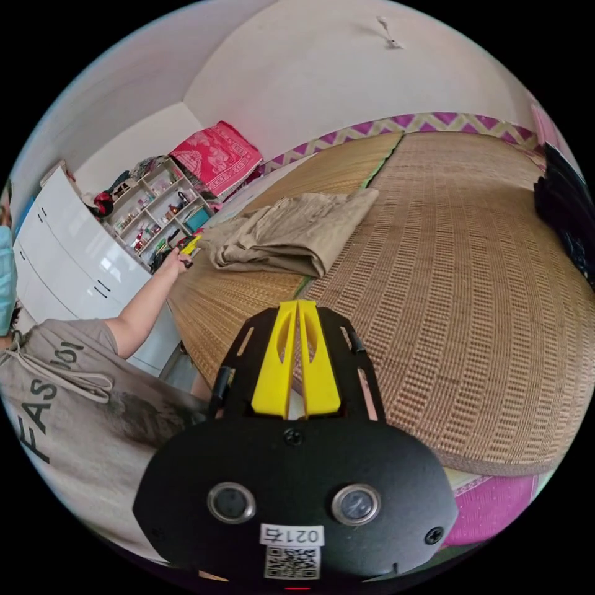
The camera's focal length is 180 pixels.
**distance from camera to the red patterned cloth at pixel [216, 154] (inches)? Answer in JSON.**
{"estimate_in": 85.5}

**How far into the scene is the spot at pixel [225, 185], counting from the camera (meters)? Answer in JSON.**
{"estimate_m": 2.431}

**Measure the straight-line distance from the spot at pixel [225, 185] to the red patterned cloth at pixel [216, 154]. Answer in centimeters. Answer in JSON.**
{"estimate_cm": 63.7}

